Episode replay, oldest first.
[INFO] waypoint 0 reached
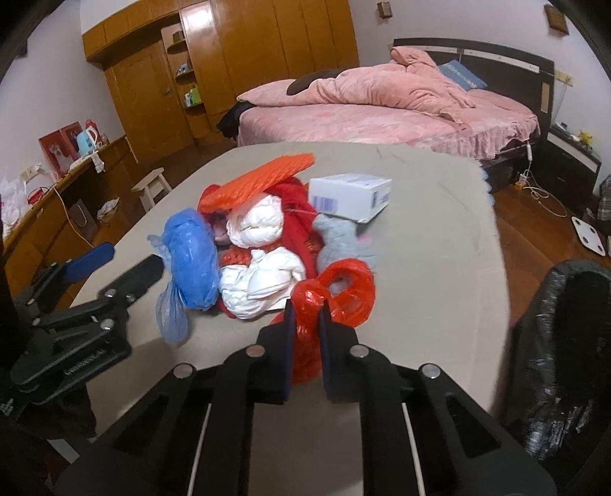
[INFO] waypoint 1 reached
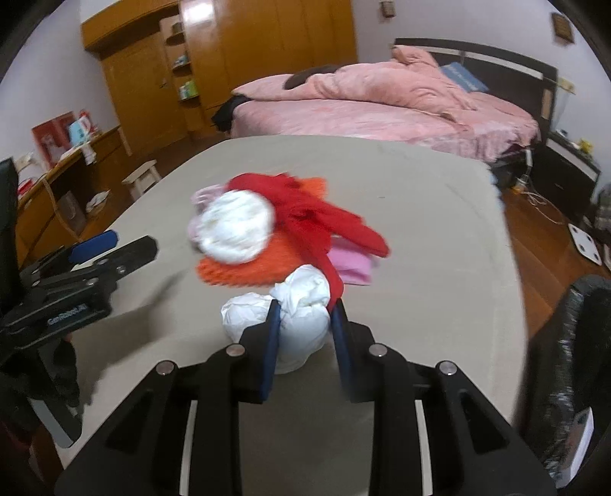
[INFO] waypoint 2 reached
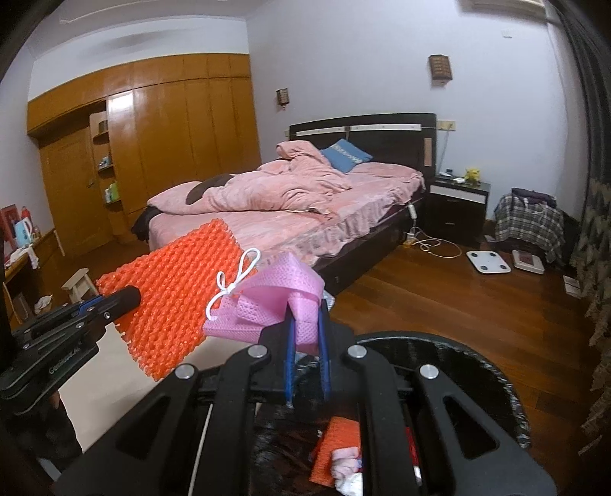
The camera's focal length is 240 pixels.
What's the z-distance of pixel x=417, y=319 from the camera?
100.4 centimetres

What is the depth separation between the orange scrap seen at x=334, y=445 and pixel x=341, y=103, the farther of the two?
194.8 centimetres

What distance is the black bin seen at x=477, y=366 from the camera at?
23.8 centimetres

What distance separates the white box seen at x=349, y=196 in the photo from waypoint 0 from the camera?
18.7 centimetres

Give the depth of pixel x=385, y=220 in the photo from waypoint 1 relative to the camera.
22.1 centimetres

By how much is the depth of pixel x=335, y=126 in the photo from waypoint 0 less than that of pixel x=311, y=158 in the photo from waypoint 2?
85.4 centimetres

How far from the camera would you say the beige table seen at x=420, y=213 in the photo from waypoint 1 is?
22.2 centimetres

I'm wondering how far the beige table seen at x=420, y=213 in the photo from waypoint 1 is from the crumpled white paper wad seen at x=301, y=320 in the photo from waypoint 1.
18.5 centimetres

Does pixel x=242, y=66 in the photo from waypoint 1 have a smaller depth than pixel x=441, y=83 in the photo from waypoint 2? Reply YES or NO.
NO

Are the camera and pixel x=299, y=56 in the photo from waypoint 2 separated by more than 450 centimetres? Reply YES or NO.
NO

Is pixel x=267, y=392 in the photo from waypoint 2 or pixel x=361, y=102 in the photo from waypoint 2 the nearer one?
Pixel x=267, y=392 in the photo from waypoint 2

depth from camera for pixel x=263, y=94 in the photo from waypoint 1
122.2 centimetres

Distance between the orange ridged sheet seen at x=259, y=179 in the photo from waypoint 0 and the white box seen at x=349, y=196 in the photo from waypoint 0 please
8.7 centimetres

